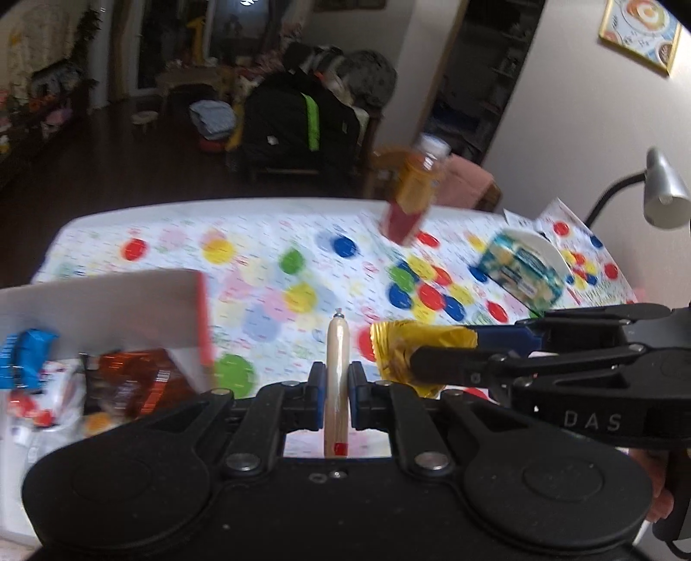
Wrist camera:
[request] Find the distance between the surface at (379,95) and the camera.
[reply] Approx. 174.3cm
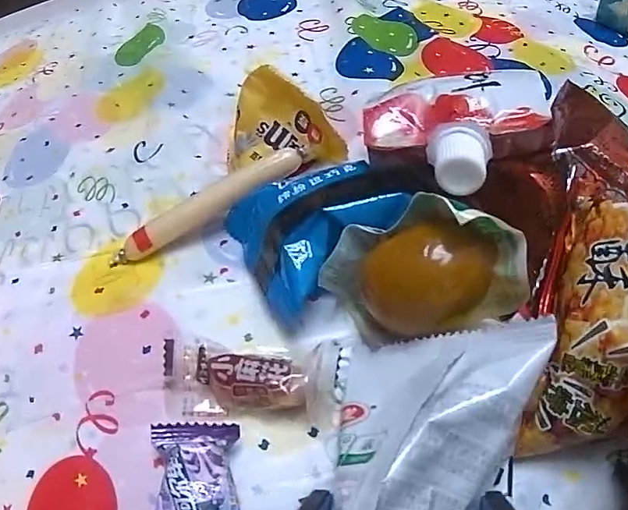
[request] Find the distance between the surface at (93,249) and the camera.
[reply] Approx. 24.2cm
